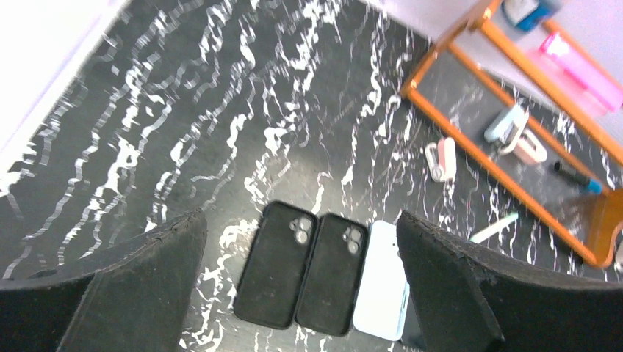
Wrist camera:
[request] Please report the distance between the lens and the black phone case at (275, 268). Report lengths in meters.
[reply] 0.40 meters
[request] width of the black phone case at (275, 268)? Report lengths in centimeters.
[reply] 8 centimeters
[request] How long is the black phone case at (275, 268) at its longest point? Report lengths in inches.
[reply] 6 inches
